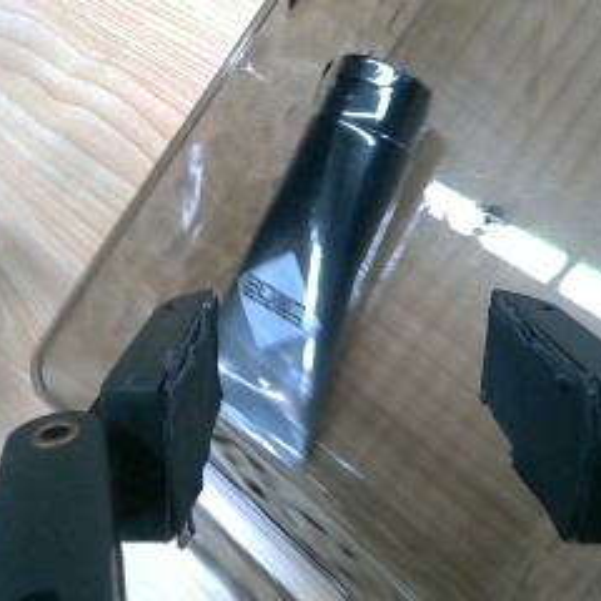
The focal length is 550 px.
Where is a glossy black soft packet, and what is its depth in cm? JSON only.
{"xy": [339, 189], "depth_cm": 18.7}
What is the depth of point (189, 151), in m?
0.169
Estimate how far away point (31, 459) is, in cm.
6.2
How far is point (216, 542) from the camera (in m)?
0.222
